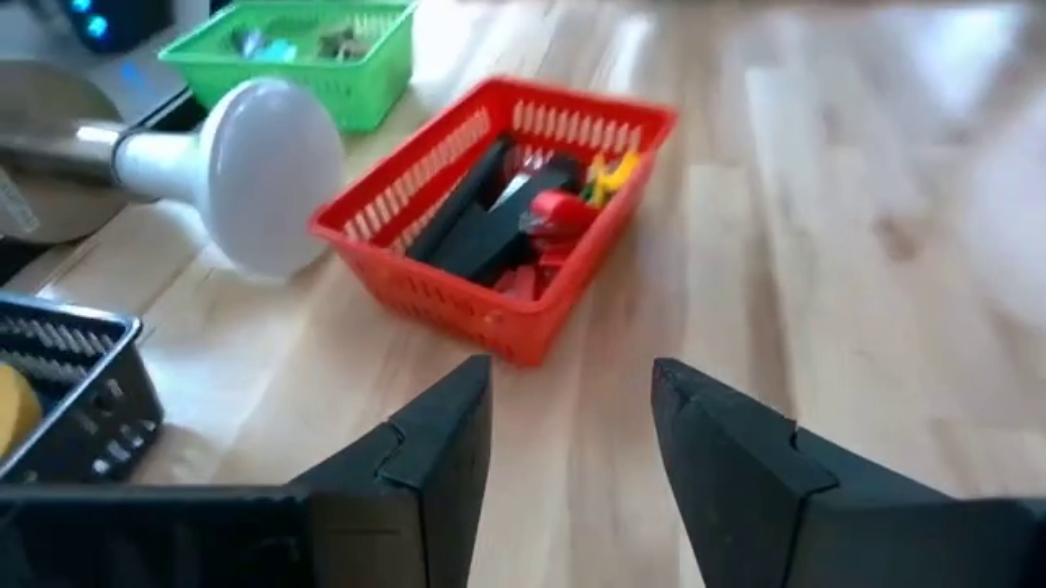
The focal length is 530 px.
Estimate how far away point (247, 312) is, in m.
0.27
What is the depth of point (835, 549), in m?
0.05
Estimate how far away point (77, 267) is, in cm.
30.0
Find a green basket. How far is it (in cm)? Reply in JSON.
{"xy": [357, 87], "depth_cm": 35.5}
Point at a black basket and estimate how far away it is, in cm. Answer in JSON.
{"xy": [67, 343], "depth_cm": 20.7}
